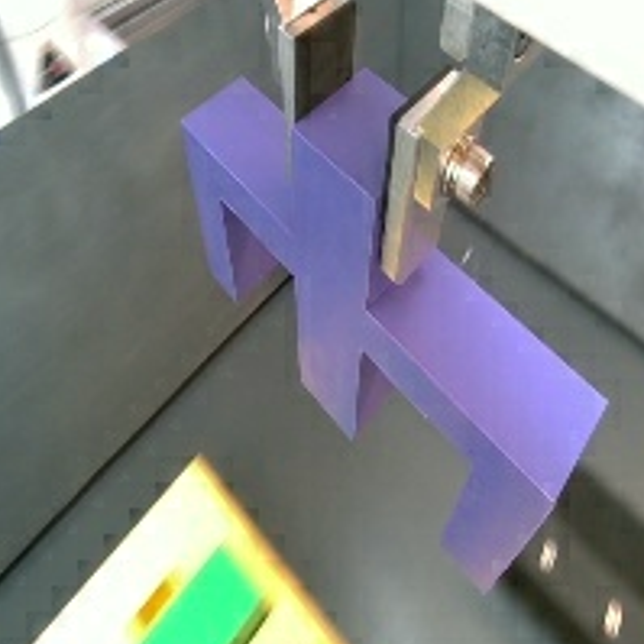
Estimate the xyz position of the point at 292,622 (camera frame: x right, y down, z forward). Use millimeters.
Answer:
(-18, 141, 319)

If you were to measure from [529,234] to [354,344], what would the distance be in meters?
0.418

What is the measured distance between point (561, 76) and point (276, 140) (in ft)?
1.394

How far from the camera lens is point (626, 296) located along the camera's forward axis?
47.9 centimetres

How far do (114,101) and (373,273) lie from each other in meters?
0.353

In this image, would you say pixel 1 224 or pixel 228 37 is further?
pixel 228 37

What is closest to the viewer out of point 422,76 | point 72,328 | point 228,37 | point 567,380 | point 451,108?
point 451,108

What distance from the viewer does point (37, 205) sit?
1.275 feet

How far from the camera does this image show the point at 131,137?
0.426 m

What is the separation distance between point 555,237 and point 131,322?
0.414m

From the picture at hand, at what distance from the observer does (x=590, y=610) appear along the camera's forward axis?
36.3cm

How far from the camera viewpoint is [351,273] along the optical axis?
0.495 feet

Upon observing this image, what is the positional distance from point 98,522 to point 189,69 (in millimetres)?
300

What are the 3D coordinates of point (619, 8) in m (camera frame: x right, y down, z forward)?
(0.038, -0.030, 0.063)

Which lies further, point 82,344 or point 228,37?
point 228,37

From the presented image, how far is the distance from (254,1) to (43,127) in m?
0.214

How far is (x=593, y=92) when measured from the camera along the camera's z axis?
1.596ft

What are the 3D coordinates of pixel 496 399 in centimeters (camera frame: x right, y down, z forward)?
(5.0, 1.7, 14.4)

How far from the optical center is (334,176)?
135 millimetres

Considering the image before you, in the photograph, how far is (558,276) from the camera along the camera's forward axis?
0.512m

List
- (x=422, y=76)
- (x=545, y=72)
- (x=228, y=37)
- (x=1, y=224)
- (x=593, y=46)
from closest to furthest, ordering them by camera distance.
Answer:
(x=593, y=46) → (x=1, y=224) → (x=228, y=37) → (x=545, y=72) → (x=422, y=76)

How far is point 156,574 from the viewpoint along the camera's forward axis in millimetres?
333

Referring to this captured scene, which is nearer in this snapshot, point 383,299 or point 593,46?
point 593,46
